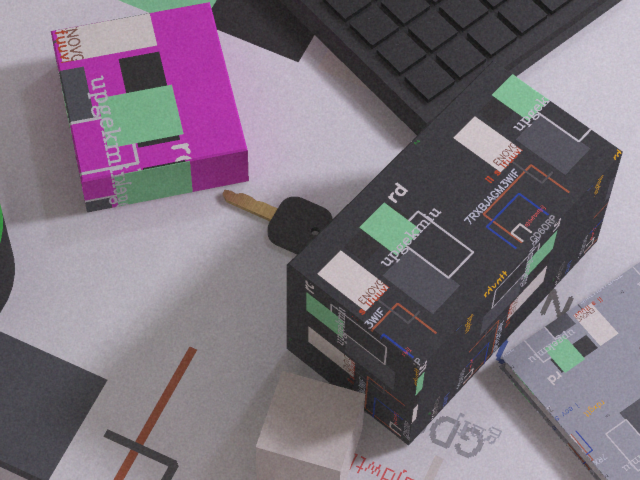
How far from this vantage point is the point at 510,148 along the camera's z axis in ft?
2.505

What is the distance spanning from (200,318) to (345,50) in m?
0.145

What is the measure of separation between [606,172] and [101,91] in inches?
8.85

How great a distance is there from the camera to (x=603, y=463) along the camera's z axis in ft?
2.516

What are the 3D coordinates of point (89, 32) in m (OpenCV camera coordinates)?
(-0.103, -0.093, 0.847)

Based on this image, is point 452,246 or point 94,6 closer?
point 452,246

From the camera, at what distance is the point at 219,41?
0.846m

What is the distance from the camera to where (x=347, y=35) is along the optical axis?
864mm

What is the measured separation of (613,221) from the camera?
83.5 cm

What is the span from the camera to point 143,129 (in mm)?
822

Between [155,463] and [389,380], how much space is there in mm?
106

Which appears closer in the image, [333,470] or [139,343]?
[333,470]

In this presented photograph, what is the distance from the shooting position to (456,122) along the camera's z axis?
769 millimetres

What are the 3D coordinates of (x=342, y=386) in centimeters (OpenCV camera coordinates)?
(0.9, 6.1, 78.6)

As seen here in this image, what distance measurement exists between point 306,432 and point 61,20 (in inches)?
9.94

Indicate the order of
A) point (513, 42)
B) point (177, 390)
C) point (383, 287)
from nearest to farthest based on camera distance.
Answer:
point (383, 287) < point (177, 390) < point (513, 42)

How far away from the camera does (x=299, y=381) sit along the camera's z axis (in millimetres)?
757
